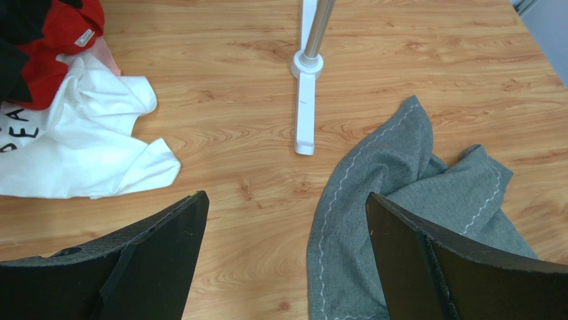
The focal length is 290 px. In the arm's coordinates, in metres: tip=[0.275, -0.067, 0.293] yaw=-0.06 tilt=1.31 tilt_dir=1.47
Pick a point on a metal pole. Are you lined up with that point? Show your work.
Metal pole: pixel (324, 16)
Spot straight below the gripper: (254, 260)
Offset right in the image ≈ 0.076 m
Offset up in the image ≈ 0.330 m
Image right, in the arm's axes = (cos(yaw), sin(yaw)) = (cos(-0.06), sin(-0.06)) = (0.998, -0.060)
Image up, in the arm's axes = (-sin(yaw), cos(yaw)) = (0.060, 0.998)
Move = offset right × image right + offset up × image up = 0.076 × (0.998, -0.060) + 0.330 × (0.060, 0.998) = (0.096, 0.325) m
New position = tip + move = (0.275, -0.067) + (0.096, 0.325) = (0.371, 0.258) m
Distance to move = √(0.096² + 0.325²) = 0.339 m
Lined up (within 0.02 m)? 0.339 ≥ 0.02, so no
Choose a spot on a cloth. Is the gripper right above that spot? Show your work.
Cloth: pixel (72, 154)
Spot straight below the gripper: (254, 260)
Offset right in the image ≈ -0.259 m
Offset up in the image ≈ 0.128 m
Image right, in the arm's axes = (cos(yaw), sin(yaw)) = (cos(-0.06), sin(-0.06)) = (0.998, -0.060)
Image up, in the arm's axes = (-sin(yaw), cos(yaw)) = (0.060, 0.998)
Move = offset right × image right + offset up × image up = -0.259 × (0.998, -0.060) + 0.128 × (0.060, 0.998) = (-0.251, 0.143) m
New position = tip + move = (0.275, -0.067) + (-0.251, 0.143) = (0.024, 0.076) m
Distance to move = √((-0.251)² + 0.143²) = 0.289 m
Lined up (within 0.02 m)? 0.289 ≥ 0.02, so no
